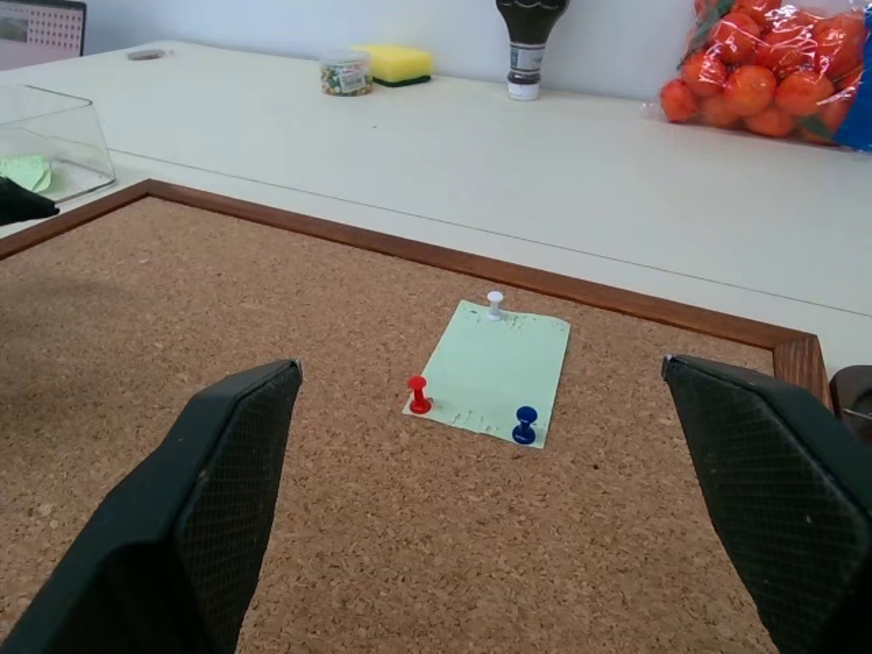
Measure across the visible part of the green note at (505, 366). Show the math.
True size ≈ 5.0 cm
Edges: (435, 348), (559, 381)
Size in the image = √((559 - 435)² + (381 - 348)²) = 128 px
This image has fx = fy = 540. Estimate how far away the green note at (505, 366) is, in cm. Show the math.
Distance from the camera = focal length × true size / size in the image = 540 × 5.0 / 128 = 21.1 cm
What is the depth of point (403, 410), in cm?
19.1
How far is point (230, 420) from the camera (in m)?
0.07
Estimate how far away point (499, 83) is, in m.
0.67
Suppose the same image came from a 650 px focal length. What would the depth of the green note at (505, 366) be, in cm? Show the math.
Distance from the camera = focal length × true size / size in the image = 650 × 5.0 / 128 = 25.4 cm
